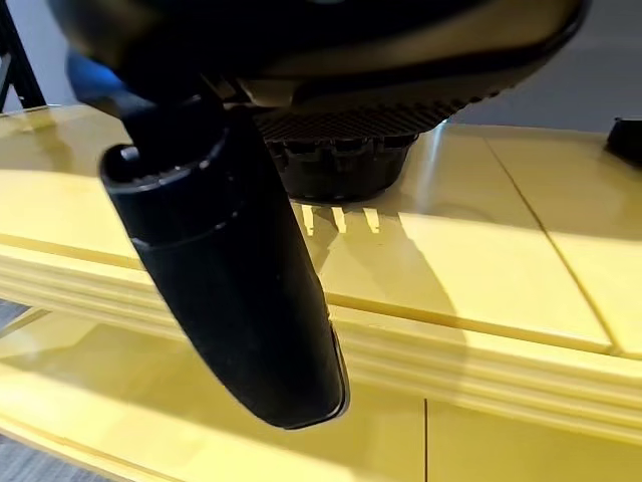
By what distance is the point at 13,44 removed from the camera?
0.585m

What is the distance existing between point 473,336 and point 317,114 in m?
0.100

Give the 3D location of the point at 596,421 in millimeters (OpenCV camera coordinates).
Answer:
(104, 65, 113)

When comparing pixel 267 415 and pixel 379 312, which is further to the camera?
pixel 379 312

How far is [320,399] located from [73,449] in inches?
24.88

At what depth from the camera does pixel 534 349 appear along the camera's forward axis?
11.2 centimetres

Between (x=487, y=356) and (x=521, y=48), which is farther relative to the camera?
(x=487, y=356)

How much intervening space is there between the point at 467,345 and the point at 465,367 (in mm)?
10

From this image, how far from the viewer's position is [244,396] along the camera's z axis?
2.84 inches

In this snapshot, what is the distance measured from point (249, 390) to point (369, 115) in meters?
0.068

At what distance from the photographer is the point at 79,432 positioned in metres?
0.497

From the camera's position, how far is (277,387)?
70mm

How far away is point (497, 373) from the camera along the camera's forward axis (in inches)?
4.56

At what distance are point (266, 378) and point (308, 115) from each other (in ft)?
0.194

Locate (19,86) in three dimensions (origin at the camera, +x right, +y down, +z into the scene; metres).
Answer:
(-0.629, -0.338, 0.625)

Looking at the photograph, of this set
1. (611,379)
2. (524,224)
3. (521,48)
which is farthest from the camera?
(524,224)

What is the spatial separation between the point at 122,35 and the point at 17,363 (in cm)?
82.5

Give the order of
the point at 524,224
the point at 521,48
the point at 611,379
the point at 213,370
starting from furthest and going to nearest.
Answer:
1. the point at 524,224
2. the point at 611,379
3. the point at 213,370
4. the point at 521,48

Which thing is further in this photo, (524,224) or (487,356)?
(524,224)

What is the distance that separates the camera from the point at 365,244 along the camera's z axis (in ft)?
0.497

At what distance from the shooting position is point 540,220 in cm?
17.7

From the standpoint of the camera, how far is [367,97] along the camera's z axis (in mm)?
58

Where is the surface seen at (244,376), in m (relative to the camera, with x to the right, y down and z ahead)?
(-0.017, 0.028, 0.068)
